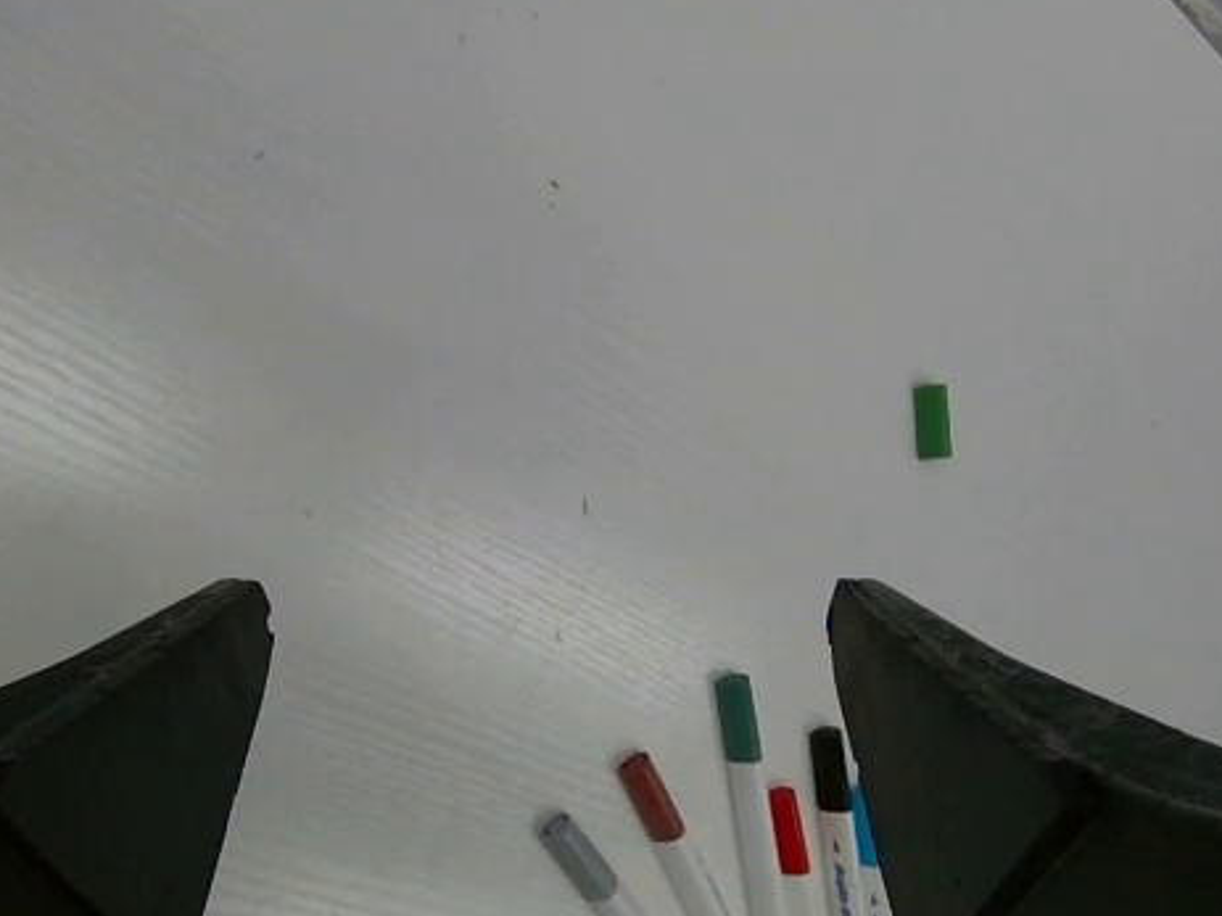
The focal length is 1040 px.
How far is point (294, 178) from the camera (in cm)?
30.3
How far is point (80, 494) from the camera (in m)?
0.276
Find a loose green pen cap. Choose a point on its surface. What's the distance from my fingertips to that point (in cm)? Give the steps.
Where the fingertips would meet: at (547, 600), depth ~ 14.9 cm
Loose green pen cap: at (930, 423), depth ~ 41.1 cm
Forward = object depth - fingertip depth = 41.1 - 14.9 = 26.2 cm
Right of the fingertips ~ 14.2 cm
Down from the fingertips ~ -4.1 cm
Distance = sqrt(forward**2 + right**2 + down**2) = sqrt(26.2**2 + 14.2**2 + (-4.1)**2) = 30.1 cm
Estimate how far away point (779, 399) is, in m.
0.384
